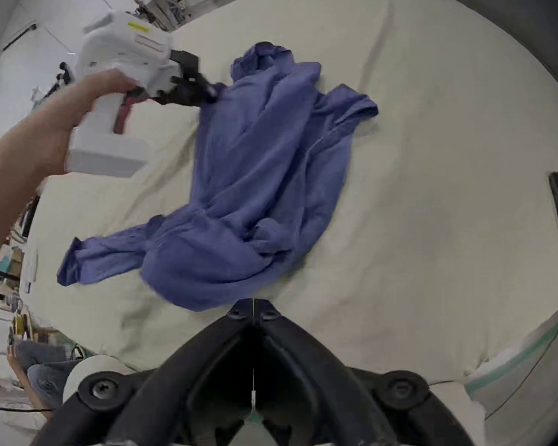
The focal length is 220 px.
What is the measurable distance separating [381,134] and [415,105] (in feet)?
0.253

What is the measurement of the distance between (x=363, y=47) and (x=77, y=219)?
2.368 feet

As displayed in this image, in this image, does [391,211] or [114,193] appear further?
[114,193]

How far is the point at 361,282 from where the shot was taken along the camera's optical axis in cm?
18.8

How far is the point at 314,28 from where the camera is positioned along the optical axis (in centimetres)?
33.8

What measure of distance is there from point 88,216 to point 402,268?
0.563m

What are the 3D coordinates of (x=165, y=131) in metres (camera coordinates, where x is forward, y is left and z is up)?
(0.345, 0.213, 0.175)

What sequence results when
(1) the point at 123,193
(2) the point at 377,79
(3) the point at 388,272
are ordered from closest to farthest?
(3) the point at 388,272
(2) the point at 377,79
(1) the point at 123,193

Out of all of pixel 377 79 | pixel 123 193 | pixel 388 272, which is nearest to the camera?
pixel 388 272

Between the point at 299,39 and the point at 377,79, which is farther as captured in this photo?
the point at 299,39

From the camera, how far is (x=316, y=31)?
0.332m

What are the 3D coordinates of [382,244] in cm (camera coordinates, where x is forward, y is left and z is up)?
(19.3, -10.0, -2.1)

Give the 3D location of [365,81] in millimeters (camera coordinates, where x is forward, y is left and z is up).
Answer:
(249, -131, 198)

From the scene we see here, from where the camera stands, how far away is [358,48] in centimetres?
27.7

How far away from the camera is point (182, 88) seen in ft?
0.789

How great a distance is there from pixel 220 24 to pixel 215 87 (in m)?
0.582

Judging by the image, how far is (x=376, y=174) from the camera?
0.694 feet

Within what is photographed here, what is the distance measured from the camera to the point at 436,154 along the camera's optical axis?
0.200 meters

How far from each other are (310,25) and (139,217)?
537 millimetres

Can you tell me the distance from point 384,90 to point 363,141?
97 millimetres

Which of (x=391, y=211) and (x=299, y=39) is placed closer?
(x=391, y=211)

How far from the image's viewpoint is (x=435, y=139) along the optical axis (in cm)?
20.3

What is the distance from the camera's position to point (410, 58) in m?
0.243
